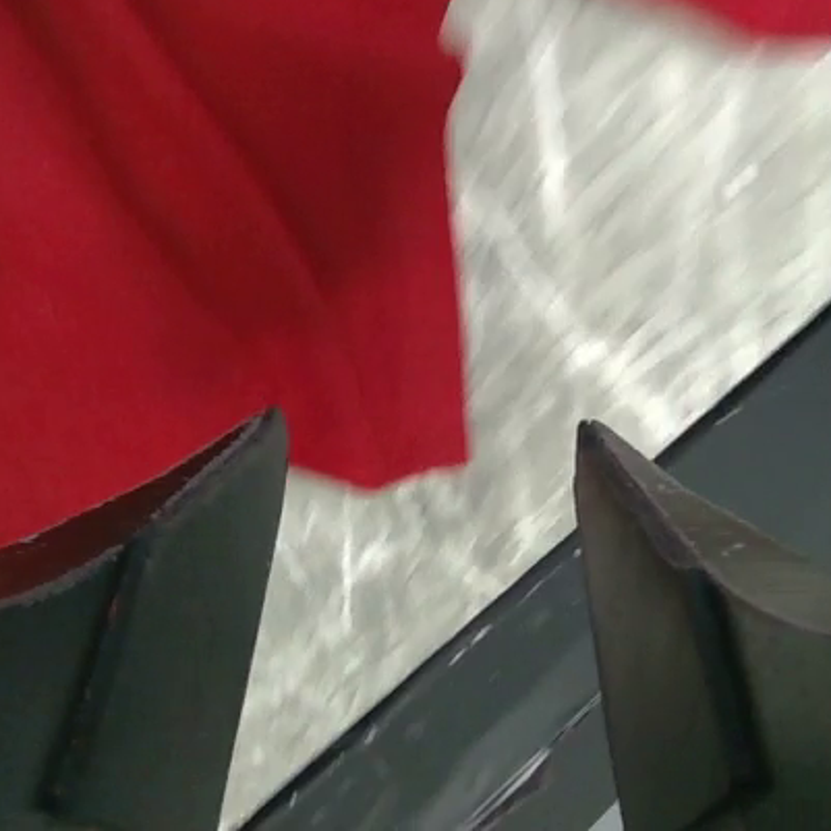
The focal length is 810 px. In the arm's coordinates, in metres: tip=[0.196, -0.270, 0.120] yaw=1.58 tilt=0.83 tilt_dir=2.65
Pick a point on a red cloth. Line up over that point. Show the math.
Red cloth: pixel (129, 94)
Spot straight below the gripper: (290, 347)
Offset right in the image: about -0.040 m
Offset up in the image: about 0.067 m
Image right, in the arm's axes = (cos(yaw), sin(yaw)) = (cos(1.58), sin(1.58)) = (-0.009, 1.000)
Image up, in the arm's axes = (-sin(yaw), cos(yaw)) = (-1.000, -0.009)
Move = offset right * image right + offset up * image up = -0.040 * (-0.009, 1.000) + 0.067 * (-1.000, -0.009) = (-0.067, -0.041) m
Target = tip + move = (0.196, -0.270) + (-0.067, -0.041) = (0.129, -0.311) m
Distance to move = sqrt((-0.067)^2 + (-0.041)^2) = 0.079 m
Lined up before moving (within 0.02 m)? 0.079 >= 0.02, so no
